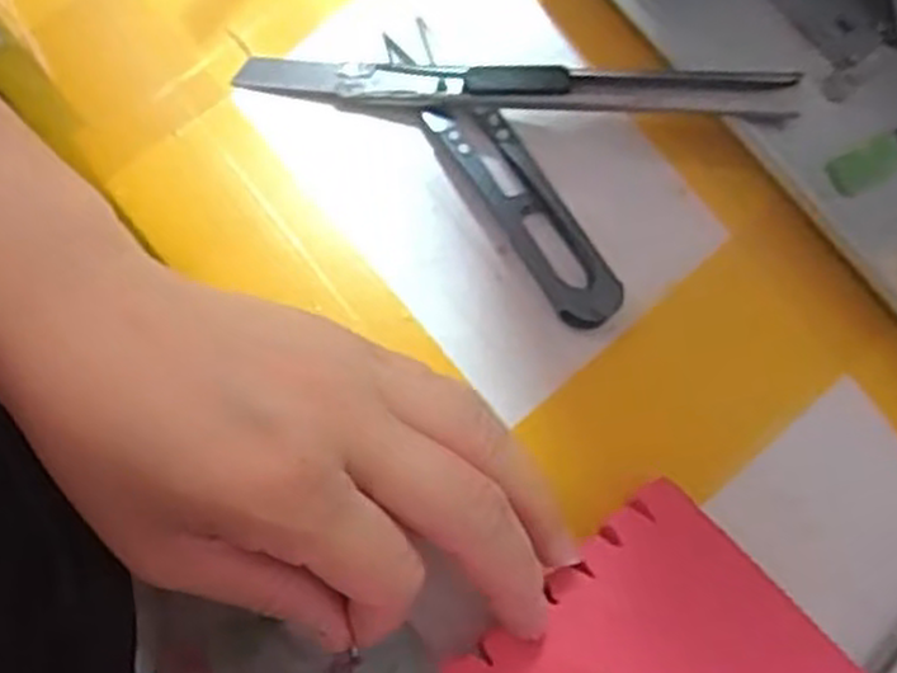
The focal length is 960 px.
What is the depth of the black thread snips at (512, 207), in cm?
27.0
